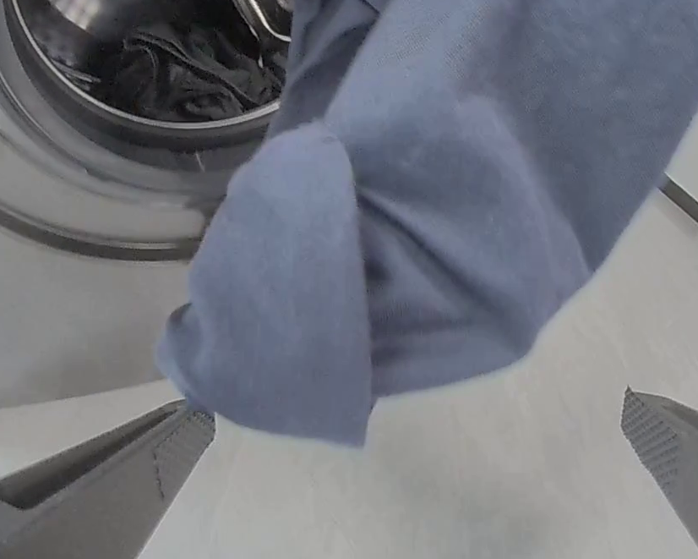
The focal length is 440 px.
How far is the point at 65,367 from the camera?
412mm

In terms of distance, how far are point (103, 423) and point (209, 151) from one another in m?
0.34

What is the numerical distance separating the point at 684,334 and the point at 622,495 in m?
0.68

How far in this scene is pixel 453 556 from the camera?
0.50 m

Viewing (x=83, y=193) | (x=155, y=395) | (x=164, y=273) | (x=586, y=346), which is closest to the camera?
(x=83, y=193)

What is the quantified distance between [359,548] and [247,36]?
63.3cm

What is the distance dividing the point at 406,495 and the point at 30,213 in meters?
0.50

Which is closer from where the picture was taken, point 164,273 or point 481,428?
point 164,273

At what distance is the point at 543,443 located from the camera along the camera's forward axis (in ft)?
2.16

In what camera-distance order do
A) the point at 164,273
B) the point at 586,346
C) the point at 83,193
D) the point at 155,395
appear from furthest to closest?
the point at 586,346
the point at 155,395
the point at 164,273
the point at 83,193

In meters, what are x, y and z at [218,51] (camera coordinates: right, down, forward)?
(-0.136, -0.219, 0.390)

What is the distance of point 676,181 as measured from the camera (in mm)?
1992

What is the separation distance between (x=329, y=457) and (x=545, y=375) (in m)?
0.44

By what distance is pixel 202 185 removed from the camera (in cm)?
32.7

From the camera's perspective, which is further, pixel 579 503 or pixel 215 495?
pixel 579 503

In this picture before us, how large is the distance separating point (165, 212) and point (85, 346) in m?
0.18

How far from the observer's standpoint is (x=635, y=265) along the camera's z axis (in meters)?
1.24

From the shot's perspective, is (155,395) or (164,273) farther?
(155,395)

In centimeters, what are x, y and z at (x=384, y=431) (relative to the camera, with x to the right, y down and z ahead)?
(4.5, 20.8, 59.6)

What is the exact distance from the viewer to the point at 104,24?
42.8 cm

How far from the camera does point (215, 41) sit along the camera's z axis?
39.0 cm

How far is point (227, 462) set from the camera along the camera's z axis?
500 mm

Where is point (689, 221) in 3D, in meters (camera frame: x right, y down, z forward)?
(1.734, -0.221, 1.838)
